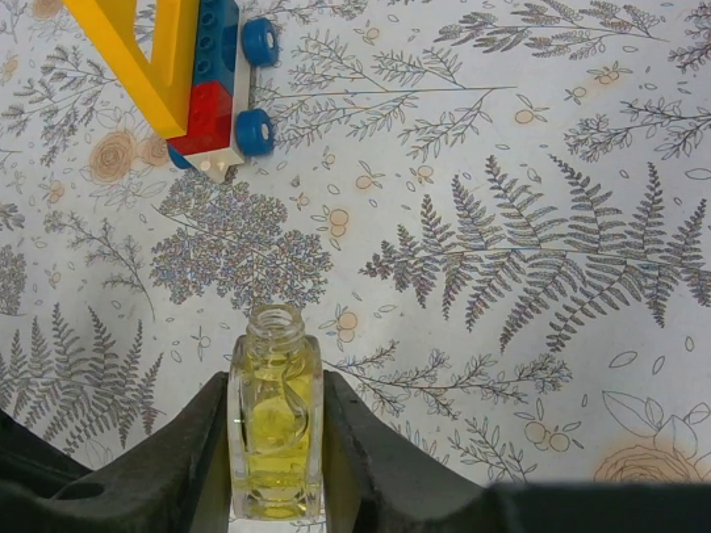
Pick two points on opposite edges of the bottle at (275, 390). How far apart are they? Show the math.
Real size ≈ 5.0 cm
Endpoints: (275, 305), (275, 519)
Size in the image = 519 - 305 = 214 px
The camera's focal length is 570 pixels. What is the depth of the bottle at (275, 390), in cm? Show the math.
Distance = focal length · real size / size in the image = 570 · 5.0 / 214 = 13.3 cm
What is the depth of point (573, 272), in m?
0.266
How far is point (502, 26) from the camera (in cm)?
30.8
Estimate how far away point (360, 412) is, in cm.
11.1
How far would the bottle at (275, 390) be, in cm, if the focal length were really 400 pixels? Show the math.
Distance = focal length · real size / size in the image = 400 · 5.0 / 214 = 9.3 cm
